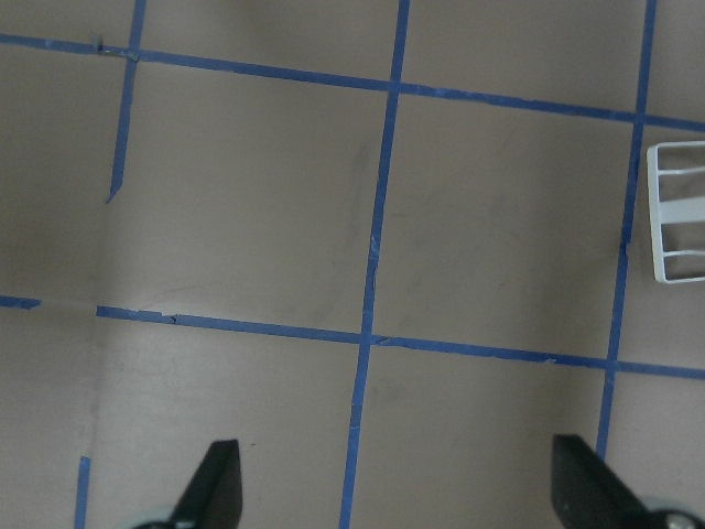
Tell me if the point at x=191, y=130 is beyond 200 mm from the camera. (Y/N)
Y
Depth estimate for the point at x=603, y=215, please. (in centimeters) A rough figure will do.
49 cm
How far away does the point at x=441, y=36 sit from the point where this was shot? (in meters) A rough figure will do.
0.48 m
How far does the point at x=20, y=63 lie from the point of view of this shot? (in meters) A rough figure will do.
0.47 m
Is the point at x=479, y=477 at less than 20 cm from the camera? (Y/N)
N
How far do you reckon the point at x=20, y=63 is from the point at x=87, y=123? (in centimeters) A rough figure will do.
8 cm
